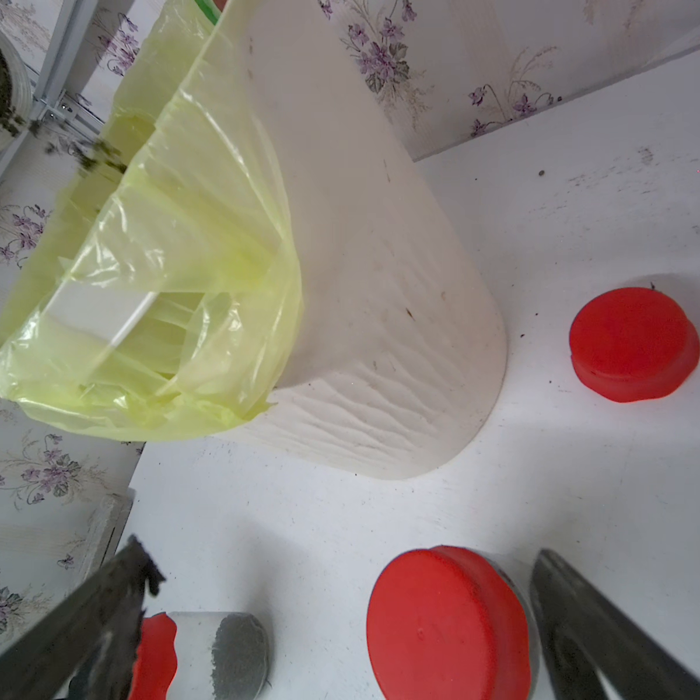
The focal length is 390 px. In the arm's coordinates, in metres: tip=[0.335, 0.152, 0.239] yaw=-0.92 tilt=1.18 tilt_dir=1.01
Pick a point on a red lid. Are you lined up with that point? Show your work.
Red lid: at (634, 339)
Going straight down, the gripper lands at: (513, 598)
Error right in the image ≈ 0.081 m
Error up in the image ≈ 0.137 m
Image right, in the arm's axes = (cos(yaw), sin(yaw)) = (cos(-0.92), sin(-0.92)) = (0.606, -0.796)
Image up, in the arm's axes = (-sin(yaw), cos(yaw)) = (0.796, 0.606)
Move = error right × image right + error up × image up = 0.081 × (0.606, -0.796) + 0.137 × (0.796, 0.606) = (0.158, 0.019) m
New position = tip + move = (0.335, 0.152) + (0.158, 0.019) = (0.493, 0.171) m
Length of the move = √(0.158² + 0.019²) = 0.159 m
Lined up (within 0.02 m)? 0.159 ≥ 0.02, so no
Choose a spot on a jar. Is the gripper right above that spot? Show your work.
Jar: at (203, 652)
Going straight down, the gripper lands at: (513, 598)
Error right in the image ≈ -0.280 m
Error up in the image ≈ -0.027 m
Image right, in the arm's axes = (cos(yaw), sin(yaw)) = (cos(-0.92), sin(-0.92)) = (0.606, -0.796)
Image up, in the arm's axes = (-sin(yaw), cos(yaw)) = (0.796, 0.606)
Move = error right × image right + error up × image up = -0.280 × (0.606, -0.796) + (-0.027) × (0.796, 0.606) = (-0.191, 0.207) m
New position = tip + move = (0.335, 0.152) + (-0.191, 0.207) = (0.144, 0.359) m
Length of the move = √((-0.191)² + 0.207²) = 0.282 m
Lined up (within 0.02 m)? 0.282 ≥ 0.02, so no
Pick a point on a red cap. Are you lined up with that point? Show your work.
Red cap: at (156, 660)
Going straight down, the gripper lands at: (513, 598)
Error right in the image ≈ -0.283 m
Error up in the image ≈ -0.031 m
Image right, in the arm's axes = (cos(yaw), sin(yaw)) = (cos(-0.92), sin(-0.92)) = (0.606, -0.796)
Image up, in the arm's axes = (-sin(yaw), cos(yaw)) = (0.796, 0.606)
Move = error right × image right + error up × image up = -0.283 × (0.606, -0.796) + (-0.031) × (0.796, 0.606) = (-0.196, 0.206) m
New position = tip + move = (0.335, 0.152) + (-0.196, 0.206) = (0.139, 0.358) m
Length of the move = √((-0.196)² + 0.206²) = 0.284 m
Lined up (within 0.02 m)? 0.284 ≥ 0.02, so no
